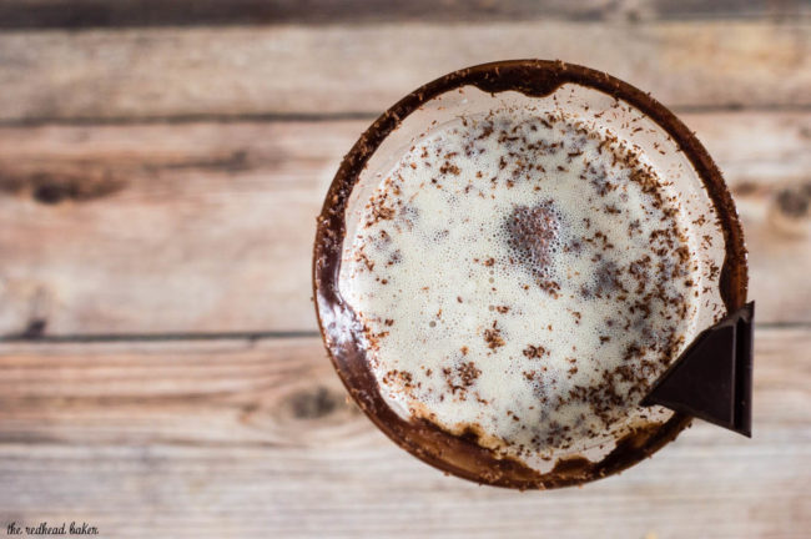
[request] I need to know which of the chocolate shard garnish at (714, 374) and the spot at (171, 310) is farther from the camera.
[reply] The spot at (171, 310).
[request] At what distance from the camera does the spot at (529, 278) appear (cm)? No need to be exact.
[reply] About 23cm.
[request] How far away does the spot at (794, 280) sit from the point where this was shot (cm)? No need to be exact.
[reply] About 27cm.
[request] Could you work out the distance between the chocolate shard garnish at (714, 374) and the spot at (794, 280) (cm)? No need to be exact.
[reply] About 8cm.
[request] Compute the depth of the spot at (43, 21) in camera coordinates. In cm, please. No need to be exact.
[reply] About 28cm.
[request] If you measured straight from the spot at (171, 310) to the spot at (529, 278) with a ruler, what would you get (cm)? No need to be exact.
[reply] About 10cm.
